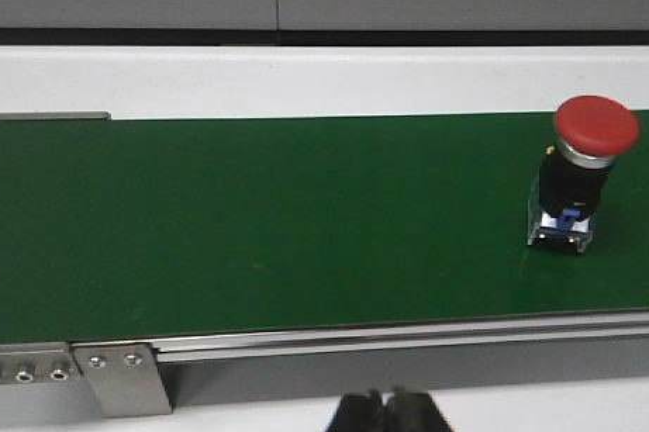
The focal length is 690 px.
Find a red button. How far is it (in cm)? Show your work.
Position in the image: (597, 125)
Opposite edges: (555, 116), (638, 136)
Size in the image = √((638 - 555)² + (136 - 116)²) = 85 px
Physical size ≈ 3.7 cm
Depth = focal length × physical size / size in the image = 690 × 3.7 / 85 = 30.0 cm
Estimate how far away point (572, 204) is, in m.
0.33
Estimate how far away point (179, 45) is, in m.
0.55
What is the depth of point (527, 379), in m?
0.39
